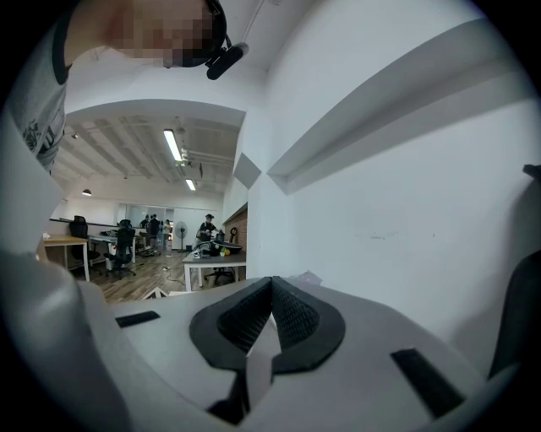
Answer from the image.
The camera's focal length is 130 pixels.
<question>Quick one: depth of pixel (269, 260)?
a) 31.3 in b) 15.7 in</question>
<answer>a) 31.3 in</answer>
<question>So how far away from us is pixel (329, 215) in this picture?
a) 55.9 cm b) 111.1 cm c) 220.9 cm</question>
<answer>a) 55.9 cm</answer>
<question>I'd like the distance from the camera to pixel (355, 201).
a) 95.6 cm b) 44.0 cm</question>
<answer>b) 44.0 cm</answer>
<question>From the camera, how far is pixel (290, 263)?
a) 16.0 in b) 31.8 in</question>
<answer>b) 31.8 in</answer>
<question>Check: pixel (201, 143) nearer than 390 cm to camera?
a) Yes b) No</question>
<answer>a) Yes</answer>
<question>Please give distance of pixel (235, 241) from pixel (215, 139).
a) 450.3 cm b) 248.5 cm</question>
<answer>b) 248.5 cm</answer>
